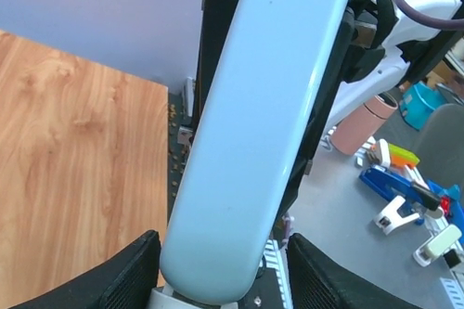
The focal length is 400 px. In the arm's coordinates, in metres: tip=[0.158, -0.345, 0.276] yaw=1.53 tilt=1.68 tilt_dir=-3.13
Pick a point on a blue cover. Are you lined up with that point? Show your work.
Blue cover: at (222, 244)
Going straight down, the gripper lands at: (222, 237)
Offset right in the picture ~ -0.012 m
Offset up in the picture ~ -0.027 m
Picture right, in the arm's axes = (cos(yaw), sin(yaw)) = (cos(1.53), sin(1.53)) = (0.041, 0.999)
Picture up, in the arm's axes = (-sin(yaw), cos(yaw)) = (-0.999, 0.041)
Move = offset right * picture right + offset up * picture up = -0.012 * (0.041, 0.999) + (-0.027) * (-0.999, 0.041) = (0.026, -0.013) m
Goal = tip + move = (0.158, -0.345) + (0.026, -0.013) = (0.184, -0.358) m
Length of the move = sqrt(0.026**2 + (-0.013)**2) = 0.029 m
Lined up (within 0.02 m)? 0.029 >= 0.02, so no
